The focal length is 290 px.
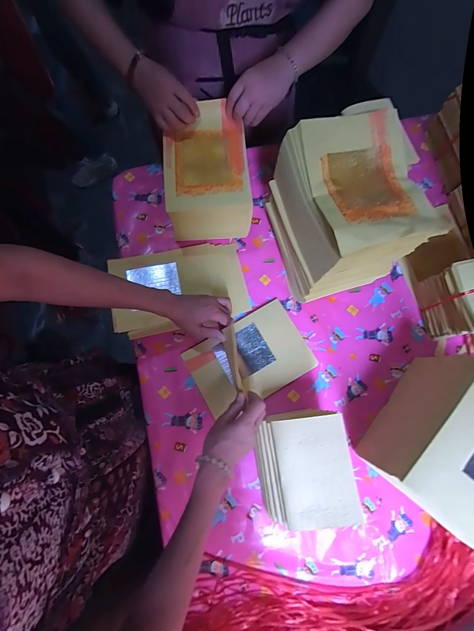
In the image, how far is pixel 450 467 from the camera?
15.68 inches

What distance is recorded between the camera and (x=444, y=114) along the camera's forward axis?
2.033 ft

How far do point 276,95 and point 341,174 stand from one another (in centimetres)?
20.4

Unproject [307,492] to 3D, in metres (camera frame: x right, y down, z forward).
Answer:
(0.111, 0.278, 0.456)

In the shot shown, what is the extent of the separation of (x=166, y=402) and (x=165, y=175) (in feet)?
1.436

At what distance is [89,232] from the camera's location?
5.937 feet

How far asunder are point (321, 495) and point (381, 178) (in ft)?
1.647

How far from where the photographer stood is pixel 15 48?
3.908ft

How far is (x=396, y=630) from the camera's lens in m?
0.474

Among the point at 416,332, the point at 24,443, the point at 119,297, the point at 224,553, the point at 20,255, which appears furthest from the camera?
the point at 416,332

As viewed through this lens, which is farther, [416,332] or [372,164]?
[416,332]

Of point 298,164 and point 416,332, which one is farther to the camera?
point 416,332

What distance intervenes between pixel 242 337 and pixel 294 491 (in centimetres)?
28.4

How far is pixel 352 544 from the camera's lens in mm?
535

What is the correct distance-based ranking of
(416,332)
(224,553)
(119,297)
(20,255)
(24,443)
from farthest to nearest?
(416,332), (224,553), (119,297), (20,255), (24,443)

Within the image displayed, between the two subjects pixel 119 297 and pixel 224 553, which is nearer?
pixel 119 297

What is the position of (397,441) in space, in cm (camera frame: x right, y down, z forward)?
(25.9, 20.3, 46.8)

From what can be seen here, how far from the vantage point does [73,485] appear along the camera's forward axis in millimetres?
298

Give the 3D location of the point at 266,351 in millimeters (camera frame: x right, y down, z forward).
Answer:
(61, 73, 594)

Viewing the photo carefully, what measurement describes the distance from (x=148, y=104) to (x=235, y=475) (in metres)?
0.705

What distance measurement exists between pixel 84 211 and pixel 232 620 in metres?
1.910

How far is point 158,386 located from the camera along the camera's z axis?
0.585m

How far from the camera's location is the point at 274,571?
1.705ft
